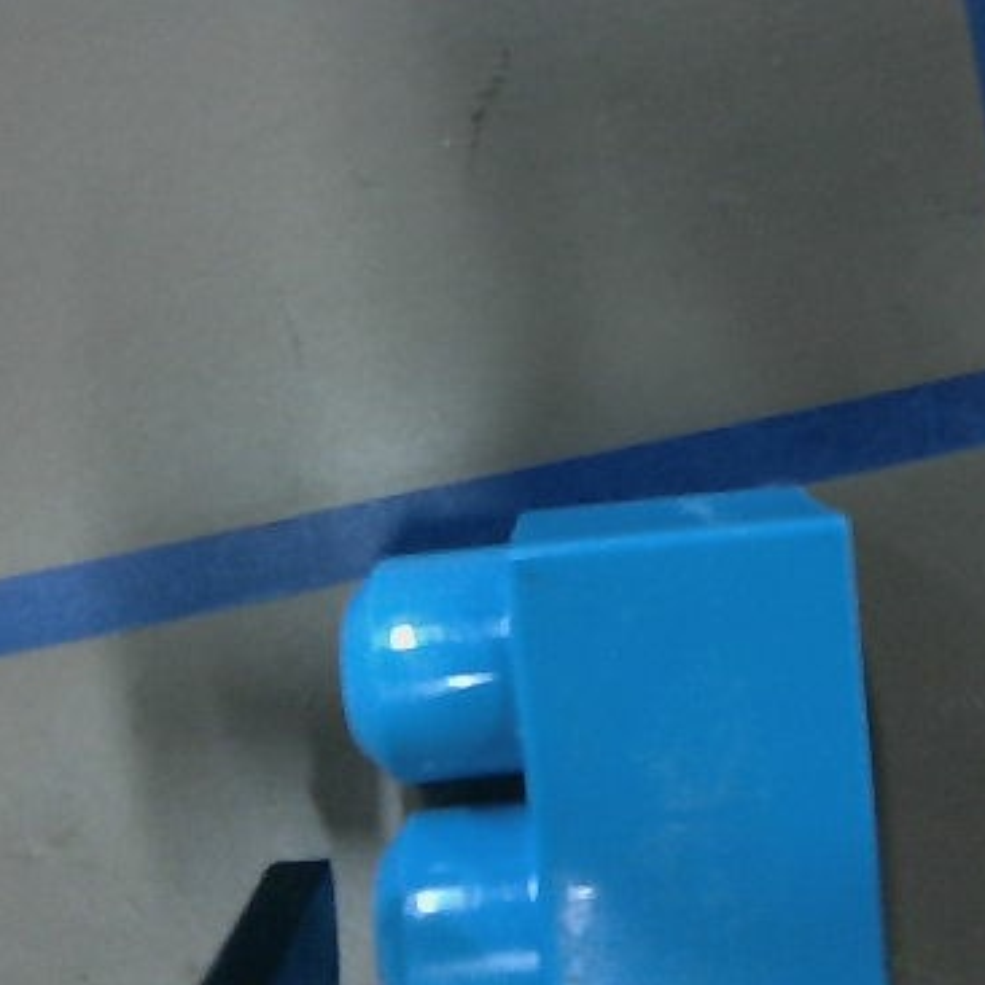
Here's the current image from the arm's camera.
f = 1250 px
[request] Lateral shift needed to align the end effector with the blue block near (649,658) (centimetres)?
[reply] 1.0 left
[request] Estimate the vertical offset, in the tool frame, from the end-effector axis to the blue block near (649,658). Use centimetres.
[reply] 3.6 up
